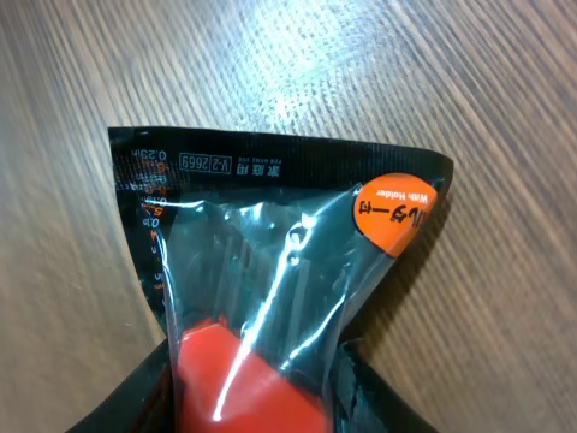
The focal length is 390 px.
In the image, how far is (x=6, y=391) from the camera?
0.402 ft

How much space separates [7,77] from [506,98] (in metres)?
0.168

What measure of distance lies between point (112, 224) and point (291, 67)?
0.247 ft

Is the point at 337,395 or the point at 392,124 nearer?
the point at 337,395

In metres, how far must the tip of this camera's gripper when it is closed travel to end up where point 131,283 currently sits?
0.050

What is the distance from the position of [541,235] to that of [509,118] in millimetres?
31

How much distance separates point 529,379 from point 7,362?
6.13 inches

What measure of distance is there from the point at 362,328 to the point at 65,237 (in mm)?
99

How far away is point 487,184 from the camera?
0.106 m

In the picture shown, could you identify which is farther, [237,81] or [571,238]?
[237,81]

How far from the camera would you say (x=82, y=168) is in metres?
0.127

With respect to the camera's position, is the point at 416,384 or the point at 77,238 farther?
the point at 77,238

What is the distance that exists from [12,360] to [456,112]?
6.26 inches

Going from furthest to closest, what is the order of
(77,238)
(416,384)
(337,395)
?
(77,238) → (416,384) → (337,395)

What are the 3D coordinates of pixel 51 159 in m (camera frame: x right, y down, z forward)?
(-0.083, -0.020, 0.130)

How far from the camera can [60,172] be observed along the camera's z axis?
0.422ft

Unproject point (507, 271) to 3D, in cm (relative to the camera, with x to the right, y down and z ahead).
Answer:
(5.5, 1.4, 10.2)

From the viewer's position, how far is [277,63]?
0.393ft

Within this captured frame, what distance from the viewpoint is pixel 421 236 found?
10.7 cm

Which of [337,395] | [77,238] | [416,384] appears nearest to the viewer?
[337,395]

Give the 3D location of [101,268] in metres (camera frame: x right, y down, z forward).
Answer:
(-0.061, 0.017, 0.122)

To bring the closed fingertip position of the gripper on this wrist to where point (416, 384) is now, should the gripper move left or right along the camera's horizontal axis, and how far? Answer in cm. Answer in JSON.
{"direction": "right", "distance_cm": 4.1}

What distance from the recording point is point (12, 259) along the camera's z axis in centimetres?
12.8

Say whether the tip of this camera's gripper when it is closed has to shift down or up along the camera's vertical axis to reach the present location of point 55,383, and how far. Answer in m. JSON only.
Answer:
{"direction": "down", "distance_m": 0.019}

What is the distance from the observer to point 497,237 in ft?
0.341

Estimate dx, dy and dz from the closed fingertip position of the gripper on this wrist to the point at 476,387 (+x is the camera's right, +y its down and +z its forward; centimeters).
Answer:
(5.5, 0.8, 0.6)

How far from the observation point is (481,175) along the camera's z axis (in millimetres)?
106
